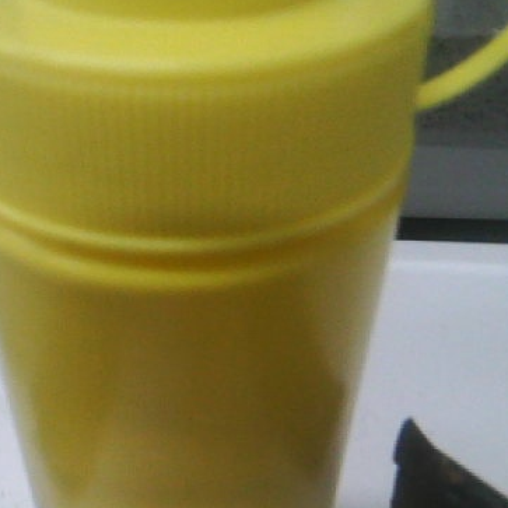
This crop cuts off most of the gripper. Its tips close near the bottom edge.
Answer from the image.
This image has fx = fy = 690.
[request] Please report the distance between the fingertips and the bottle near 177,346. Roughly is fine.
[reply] 4cm in a straight line.
